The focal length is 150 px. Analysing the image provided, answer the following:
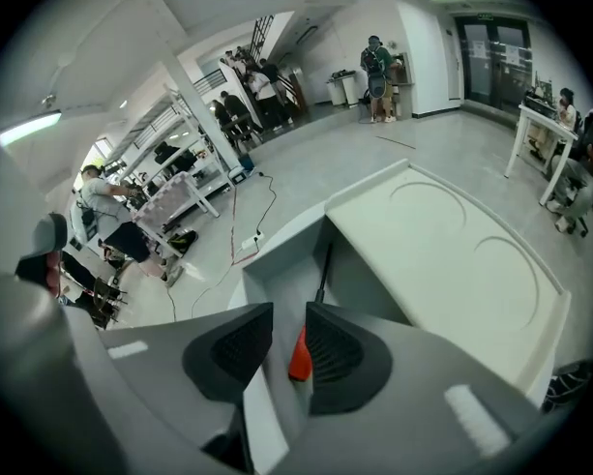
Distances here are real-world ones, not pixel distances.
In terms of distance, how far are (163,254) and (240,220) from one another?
5.426 ft

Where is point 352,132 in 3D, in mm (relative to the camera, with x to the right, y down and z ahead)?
(996, -1832, 2147)

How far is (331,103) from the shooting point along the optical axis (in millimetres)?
3310

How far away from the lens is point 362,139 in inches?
72.57

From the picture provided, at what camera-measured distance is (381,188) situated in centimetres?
15.9

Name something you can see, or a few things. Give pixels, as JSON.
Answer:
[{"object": "slid-back lid", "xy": [447, 252]}, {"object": "black shaft", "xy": [324, 273]}, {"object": "box", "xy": [273, 255]}]

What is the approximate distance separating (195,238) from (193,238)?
2.7cm

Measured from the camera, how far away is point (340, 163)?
1.62 m

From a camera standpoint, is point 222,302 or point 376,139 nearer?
point 222,302

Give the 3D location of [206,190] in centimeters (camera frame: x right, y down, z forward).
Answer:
(-163.5, -86.0, 233.6)

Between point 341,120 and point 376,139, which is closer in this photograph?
point 376,139

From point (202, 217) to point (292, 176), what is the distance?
156.5cm

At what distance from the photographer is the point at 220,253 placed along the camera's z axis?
137.8cm

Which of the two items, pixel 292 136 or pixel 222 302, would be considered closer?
pixel 222 302

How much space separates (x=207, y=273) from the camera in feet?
4.16

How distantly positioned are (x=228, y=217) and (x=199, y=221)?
74.0 cm

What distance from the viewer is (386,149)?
1499 mm

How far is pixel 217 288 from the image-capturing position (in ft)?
3.66
